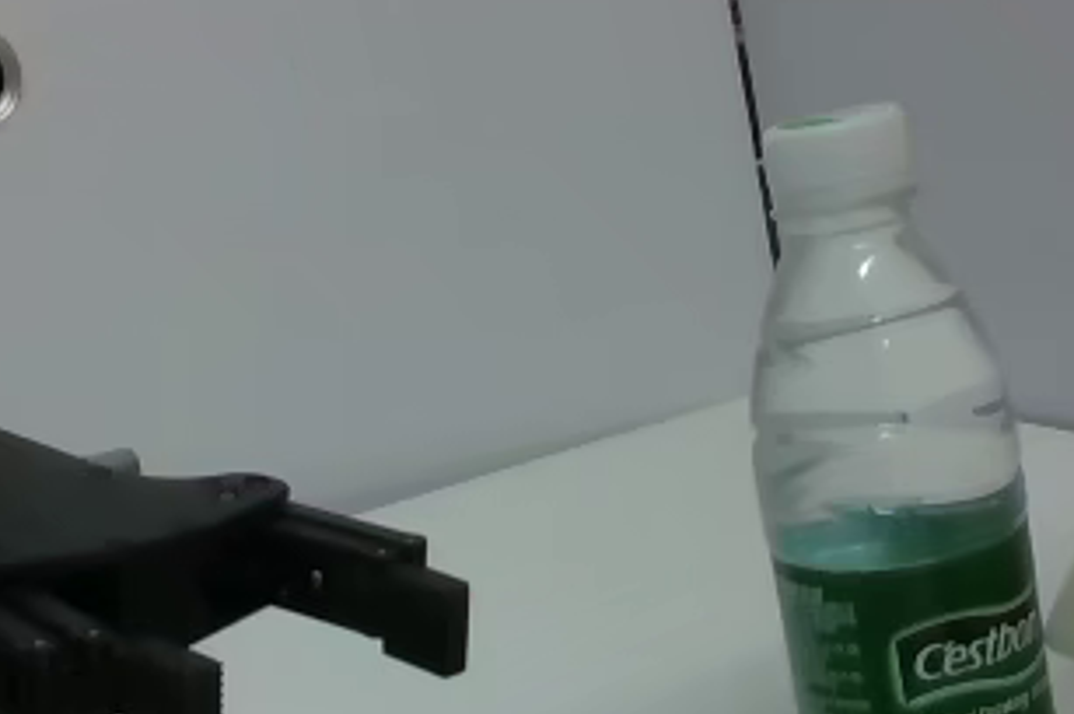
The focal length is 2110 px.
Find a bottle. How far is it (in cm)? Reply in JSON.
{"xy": [890, 474], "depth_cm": 46.1}
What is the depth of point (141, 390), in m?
0.918
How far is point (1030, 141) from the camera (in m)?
0.824
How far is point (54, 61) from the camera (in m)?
0.879
